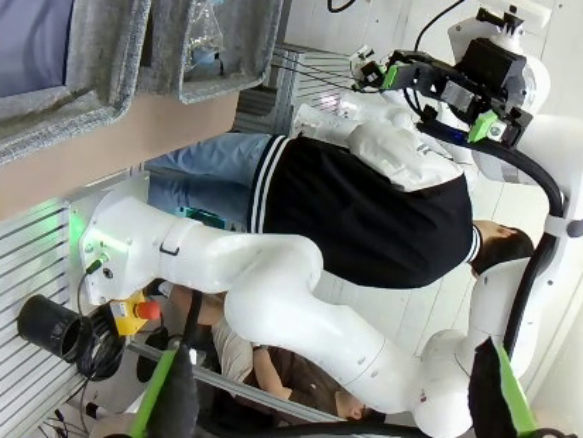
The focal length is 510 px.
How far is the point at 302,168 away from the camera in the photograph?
1.482m

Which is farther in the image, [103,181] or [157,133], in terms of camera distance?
[103,181]

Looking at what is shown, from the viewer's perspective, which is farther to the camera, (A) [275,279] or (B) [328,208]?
(B) [328,208]

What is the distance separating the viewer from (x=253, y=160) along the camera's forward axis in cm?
150.7

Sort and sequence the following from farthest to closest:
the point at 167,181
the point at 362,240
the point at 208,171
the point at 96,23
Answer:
the point at 167,181 → the point at 208,171 → the point at 362,240 → the point at 96,23

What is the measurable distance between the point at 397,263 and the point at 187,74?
0.900 metres

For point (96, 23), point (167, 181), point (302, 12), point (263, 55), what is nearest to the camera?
point (96, 23)

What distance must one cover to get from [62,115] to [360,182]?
3.482 feet

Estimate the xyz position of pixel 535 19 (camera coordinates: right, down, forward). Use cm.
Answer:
(26.0, -21.5, 47.7)

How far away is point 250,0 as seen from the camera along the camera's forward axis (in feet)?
2.619

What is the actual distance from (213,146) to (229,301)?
2.978 feet

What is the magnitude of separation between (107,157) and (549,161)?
0.567 metres

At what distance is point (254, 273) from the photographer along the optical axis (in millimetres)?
759

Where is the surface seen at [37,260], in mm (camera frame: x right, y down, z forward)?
(-404, 65, 746)

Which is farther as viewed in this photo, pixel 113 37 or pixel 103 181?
pixel 103 181

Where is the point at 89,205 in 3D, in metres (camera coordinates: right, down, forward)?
(-0.347, -0.024, 0.835)

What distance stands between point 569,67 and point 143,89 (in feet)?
10.760

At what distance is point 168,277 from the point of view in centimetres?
84.7

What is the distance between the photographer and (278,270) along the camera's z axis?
2.535 feet

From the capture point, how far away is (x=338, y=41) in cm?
339.0

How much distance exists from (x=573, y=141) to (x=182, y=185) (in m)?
1.353

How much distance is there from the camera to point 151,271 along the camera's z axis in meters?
0.858

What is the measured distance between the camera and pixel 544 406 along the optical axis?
10.492 feet
